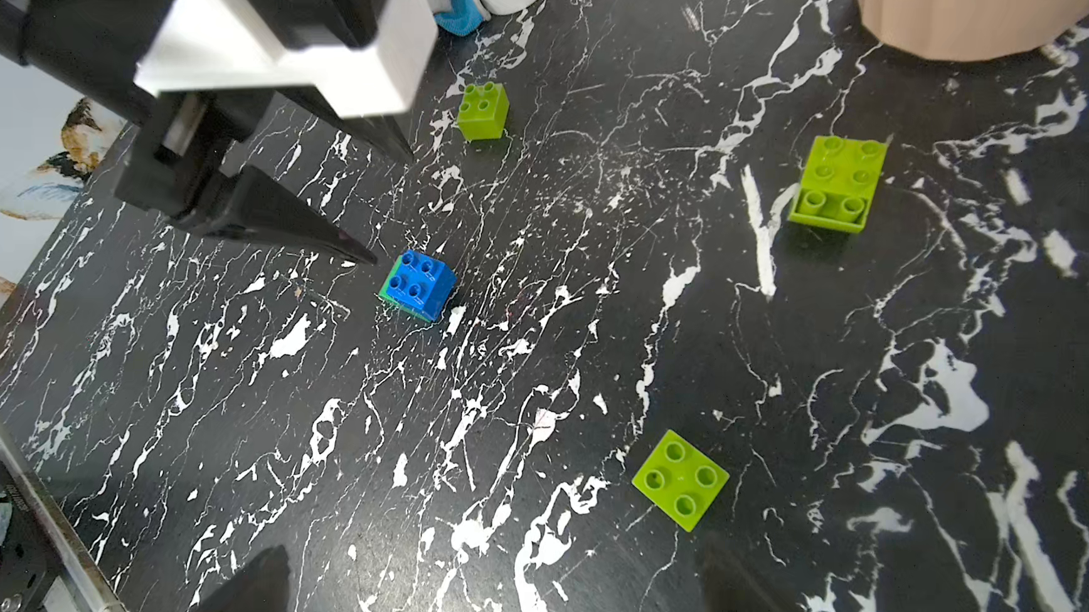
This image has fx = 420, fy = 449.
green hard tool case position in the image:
no green hard tool case visible
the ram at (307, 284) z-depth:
not visible
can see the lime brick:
1
